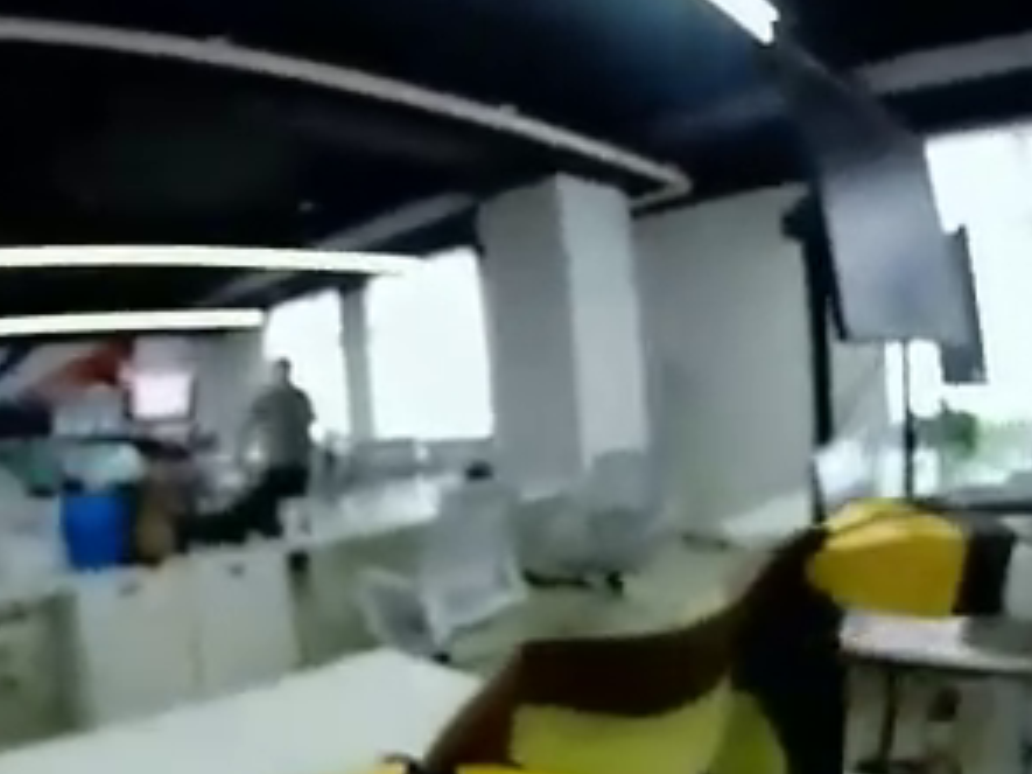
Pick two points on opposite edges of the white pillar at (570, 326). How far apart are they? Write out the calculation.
True span ≈ 96.6 cm
Endpoints: (491, 333), (637, 321)
Span in the image = √((637 - 491)² + (333 - 321)²) = 146 px
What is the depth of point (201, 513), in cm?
267.2
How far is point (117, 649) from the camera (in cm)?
227.3
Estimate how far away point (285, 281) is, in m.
6.368
